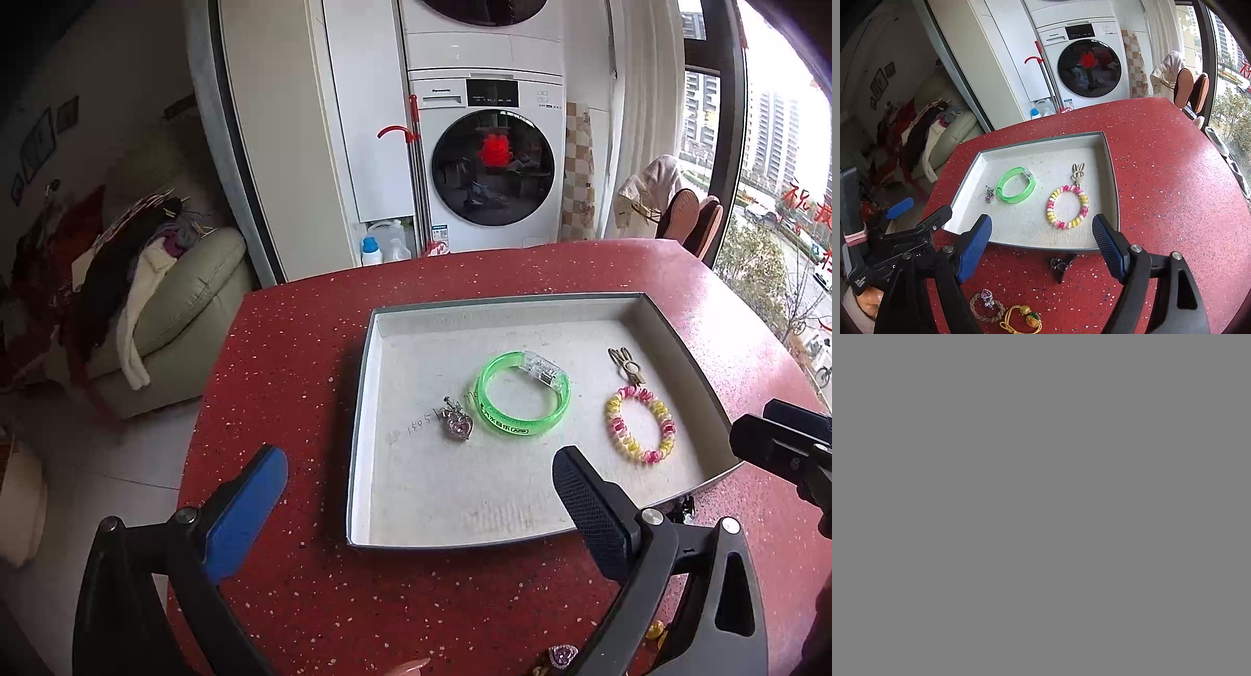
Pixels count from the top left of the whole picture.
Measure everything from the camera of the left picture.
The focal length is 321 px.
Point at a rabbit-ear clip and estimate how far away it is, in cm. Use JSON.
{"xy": [628, 366], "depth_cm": 25.3}
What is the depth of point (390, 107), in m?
0.896
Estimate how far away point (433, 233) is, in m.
1.240
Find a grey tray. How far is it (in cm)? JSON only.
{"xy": [364, 417], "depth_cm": 22.7}
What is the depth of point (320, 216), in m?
0.889
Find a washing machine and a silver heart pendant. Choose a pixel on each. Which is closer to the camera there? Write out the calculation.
Washing machine: pixel (489, 166), depth ≈ 104.5 cm
Silver heart pendant: pixel (459, 424), depth ≈ 23.0 cm
Depths: 23.0 < 104.5
Answer: silver heart pendant
